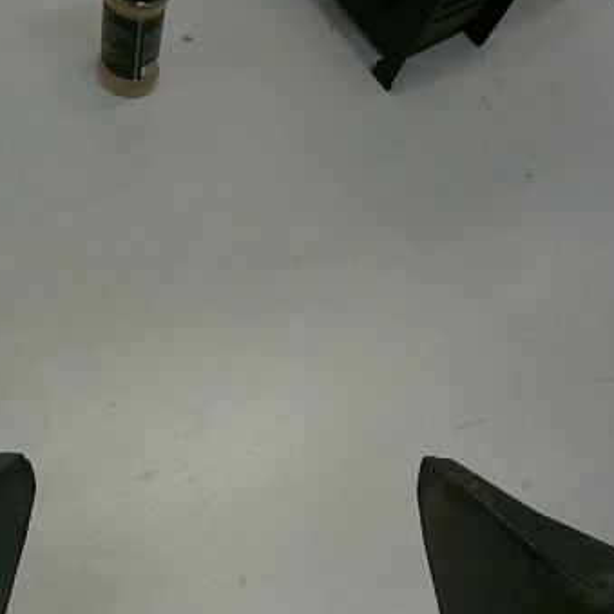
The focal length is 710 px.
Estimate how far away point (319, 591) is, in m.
0.395
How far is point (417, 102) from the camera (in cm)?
52.2
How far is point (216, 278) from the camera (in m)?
0.441
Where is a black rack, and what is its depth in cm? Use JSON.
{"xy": [412, 0], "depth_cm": 46.3}
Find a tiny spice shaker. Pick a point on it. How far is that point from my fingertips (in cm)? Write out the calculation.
Where the fingertips would meet: pixel (221, 472), depth ≈ 14.9 cm
Tiny spice shaker: pixel (125, 55), depth ≈ 43.5 cm
Ahead = object depth - fingertip depth = 43.5 - 14.9 = 28.6 cm
Right of the fingertips ≈ -6.9 cm
Down from the fingertips ≈ -22.4 cm
Distance = sqrt(ahead^2 + right^2 + down^2) = sqrt(28.6^2 + (-6.9)^2 + (-22.4)^2) = 37.0 cm
